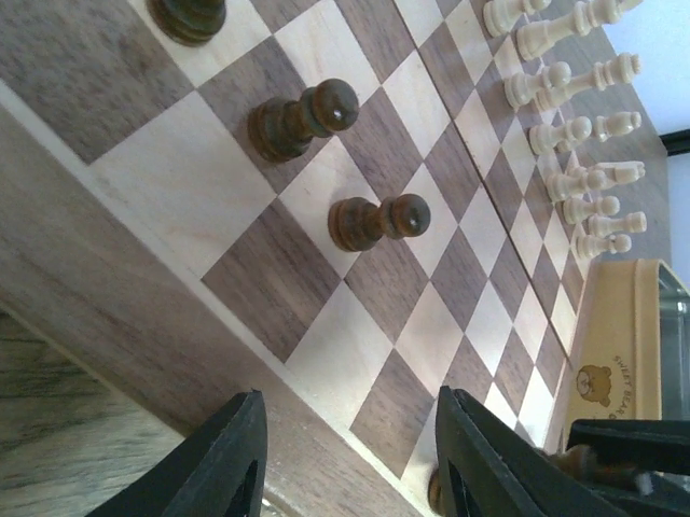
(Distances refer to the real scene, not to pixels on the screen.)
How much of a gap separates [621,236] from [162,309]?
0.262 meters

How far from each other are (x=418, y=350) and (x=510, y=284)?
0.243 ft

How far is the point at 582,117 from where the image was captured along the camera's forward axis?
0.210 metres

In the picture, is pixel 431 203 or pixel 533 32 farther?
pixel 533 32

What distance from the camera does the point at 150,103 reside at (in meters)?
0.087

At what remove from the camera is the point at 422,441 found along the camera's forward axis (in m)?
0.143

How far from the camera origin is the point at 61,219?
7.5 cm

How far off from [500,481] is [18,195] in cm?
8.8

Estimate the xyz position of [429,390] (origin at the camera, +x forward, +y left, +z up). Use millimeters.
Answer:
(148, -28, -45)

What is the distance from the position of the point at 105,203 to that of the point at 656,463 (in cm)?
13.9

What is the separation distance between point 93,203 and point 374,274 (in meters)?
0.078

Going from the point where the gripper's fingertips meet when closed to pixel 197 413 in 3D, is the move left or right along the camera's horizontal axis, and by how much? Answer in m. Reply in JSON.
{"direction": "left", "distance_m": 0.033}

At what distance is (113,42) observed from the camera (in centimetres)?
8.3

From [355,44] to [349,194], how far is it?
0.048 metres

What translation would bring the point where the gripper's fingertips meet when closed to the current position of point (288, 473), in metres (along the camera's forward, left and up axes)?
(0.010, 0.016, -0.018)

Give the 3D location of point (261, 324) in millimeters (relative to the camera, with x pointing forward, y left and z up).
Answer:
(102, 21, -15)

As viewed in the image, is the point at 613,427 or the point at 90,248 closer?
the point at 90,248

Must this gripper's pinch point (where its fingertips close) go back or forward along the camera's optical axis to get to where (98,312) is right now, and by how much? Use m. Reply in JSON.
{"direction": "back", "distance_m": 0.017}

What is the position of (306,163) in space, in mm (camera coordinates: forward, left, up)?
(115, 12, 27)

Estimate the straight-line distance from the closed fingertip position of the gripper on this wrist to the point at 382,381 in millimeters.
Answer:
37

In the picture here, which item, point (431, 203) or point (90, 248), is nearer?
point (90, 248)

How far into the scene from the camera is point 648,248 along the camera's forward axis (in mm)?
527

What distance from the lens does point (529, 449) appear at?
0.211 ft

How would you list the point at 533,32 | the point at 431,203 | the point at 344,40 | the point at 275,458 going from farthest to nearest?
the point at 533,32 → the point at 431,203 → the point at 344,40 → the point at 275,458

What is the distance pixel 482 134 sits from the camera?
186 mm

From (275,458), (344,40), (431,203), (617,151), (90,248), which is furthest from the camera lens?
(617,151)

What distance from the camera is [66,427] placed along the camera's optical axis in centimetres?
9.4
